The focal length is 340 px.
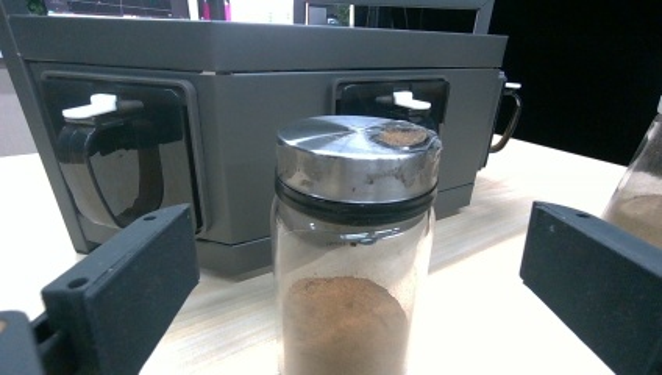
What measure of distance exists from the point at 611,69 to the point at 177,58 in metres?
1.00

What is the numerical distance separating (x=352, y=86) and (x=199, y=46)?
79 millimetres

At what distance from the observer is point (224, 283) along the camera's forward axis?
0.671 feet

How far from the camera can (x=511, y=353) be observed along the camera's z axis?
167mm

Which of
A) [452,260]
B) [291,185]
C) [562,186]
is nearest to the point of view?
[291,185]

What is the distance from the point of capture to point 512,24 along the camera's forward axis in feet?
3.36

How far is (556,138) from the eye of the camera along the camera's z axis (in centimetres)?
91.5

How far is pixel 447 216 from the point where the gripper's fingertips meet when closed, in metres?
0.21

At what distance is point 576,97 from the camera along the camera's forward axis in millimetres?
866

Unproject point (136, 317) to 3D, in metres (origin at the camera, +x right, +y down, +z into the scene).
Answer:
(-0.038, 0.026, 0.066)

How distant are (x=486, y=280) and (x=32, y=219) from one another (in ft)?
1.12

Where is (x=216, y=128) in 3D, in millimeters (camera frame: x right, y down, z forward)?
(-53, -27, 160)

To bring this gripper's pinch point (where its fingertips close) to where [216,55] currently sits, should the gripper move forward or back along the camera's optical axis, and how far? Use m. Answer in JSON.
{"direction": "forward", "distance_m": 0.035}

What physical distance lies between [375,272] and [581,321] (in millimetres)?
52

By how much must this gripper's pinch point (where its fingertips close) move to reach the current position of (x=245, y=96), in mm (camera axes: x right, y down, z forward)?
(-50, -50, 47)

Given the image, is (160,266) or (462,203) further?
(462,203)

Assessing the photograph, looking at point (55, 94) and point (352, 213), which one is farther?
point (55, 94)

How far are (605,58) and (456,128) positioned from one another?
2.725ft

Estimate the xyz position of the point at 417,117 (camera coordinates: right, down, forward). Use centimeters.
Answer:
(4.9, -3.8, 18.5)

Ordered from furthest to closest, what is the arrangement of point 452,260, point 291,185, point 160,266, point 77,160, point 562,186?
1. point 562,186
2. point 452,260
3. point 77,160
4. point 291,185
5. point 160,266

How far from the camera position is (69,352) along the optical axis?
55 millimetres

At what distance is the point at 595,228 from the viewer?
0.253 ft

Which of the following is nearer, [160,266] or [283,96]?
[160,266]

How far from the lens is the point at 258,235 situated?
0.640ft

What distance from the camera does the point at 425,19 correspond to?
4.277 ft

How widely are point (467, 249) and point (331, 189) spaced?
192 mm

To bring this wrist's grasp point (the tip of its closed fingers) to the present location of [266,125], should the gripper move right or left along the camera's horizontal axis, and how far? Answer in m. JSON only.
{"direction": "left", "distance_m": 0.042}
